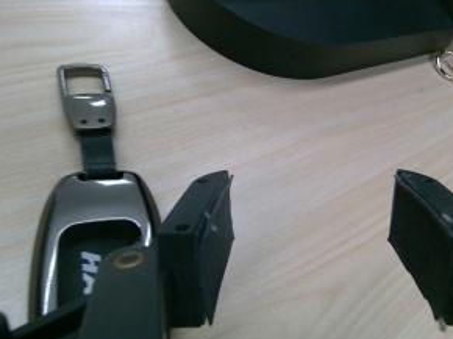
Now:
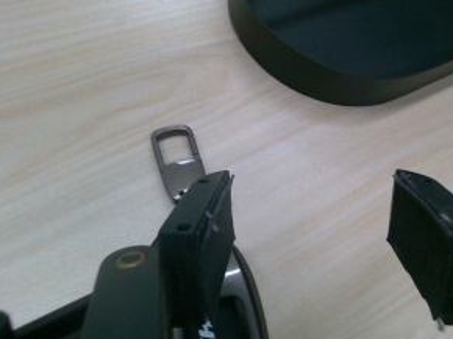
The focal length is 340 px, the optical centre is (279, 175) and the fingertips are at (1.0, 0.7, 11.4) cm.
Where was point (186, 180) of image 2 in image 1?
[93, 114]
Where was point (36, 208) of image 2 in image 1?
out of view
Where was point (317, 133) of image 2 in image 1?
[244, 95]
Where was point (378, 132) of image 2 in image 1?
[307, 101]
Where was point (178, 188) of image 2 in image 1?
[80, 118]
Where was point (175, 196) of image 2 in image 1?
[78, 127]
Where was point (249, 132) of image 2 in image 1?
[172, 84]
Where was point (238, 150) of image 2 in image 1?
[158, 99]
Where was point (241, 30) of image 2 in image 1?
out of view
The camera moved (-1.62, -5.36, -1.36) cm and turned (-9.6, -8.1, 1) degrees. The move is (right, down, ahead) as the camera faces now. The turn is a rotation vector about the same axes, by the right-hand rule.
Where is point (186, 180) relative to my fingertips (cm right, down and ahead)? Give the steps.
In image 1: (93, 114)
Lens distortion: small
Corrected for the turn = (93, 114) rotated by (9.6, 8.1, -1) degrees = (144, 62)
Shift in y = 62 - 180 = -118 px
Pixels from centre = 62 - 175 = -113 px
Depth = (focal length · move down - pixels from centre · move ahead) / shift = (340 · (-5.36) - (-113) · (-1.36)) / (-118) = (-1822.4 - 153.68) / (-118) = -1976.08 / (-118) = 16.7 cm
Right of the camera = (x - centre x) · depth / focal length = (186 - 279) · 16.7 / 340 = -4.6 cm
Down from the camera = (y - centre y) · depth / focal length = (180 - 175) · 16.7 / 340 = 0.2 cm
From the fingertips = (right, down, depth) - fingertips = (-4.6, 0.2, 16.7) - (1.0, 0.7, 11.4) = (-5.6, -0.5, 5.3) cm
Between the fingers? no
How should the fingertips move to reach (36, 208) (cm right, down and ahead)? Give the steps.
In image 1: out of view, so can't triangulate
Estimated depth ≈ 15.3 cm
Right of the camera ≈ -11.1 cm
Down from the camera ≈ 1.5 cm
From the fingertips = (right, down, depth) - fingertips = (-11.1, 1.5, 15.3) - (1.0, 0.7, 11.4) = (-12.1, 0.8, 3.9) cm
Between the fingers? no
